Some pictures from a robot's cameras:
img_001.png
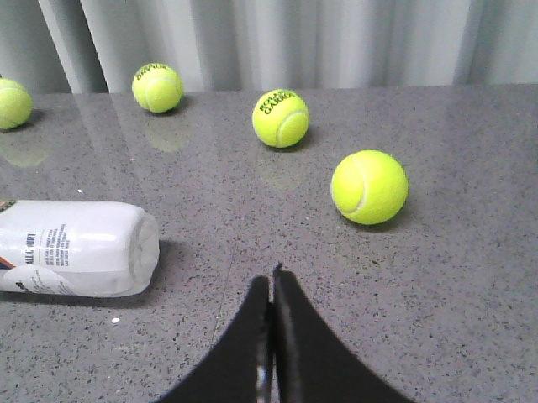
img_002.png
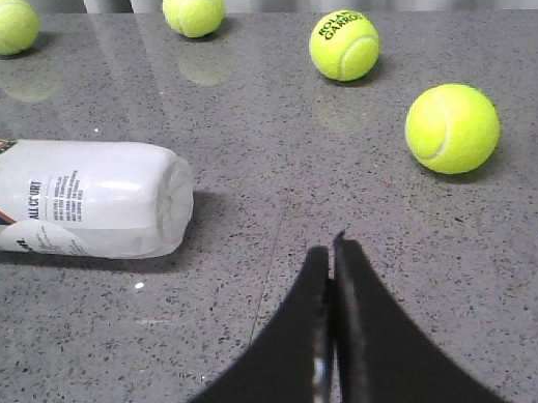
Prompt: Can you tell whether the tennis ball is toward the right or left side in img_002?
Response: right

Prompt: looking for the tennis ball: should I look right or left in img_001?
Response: right

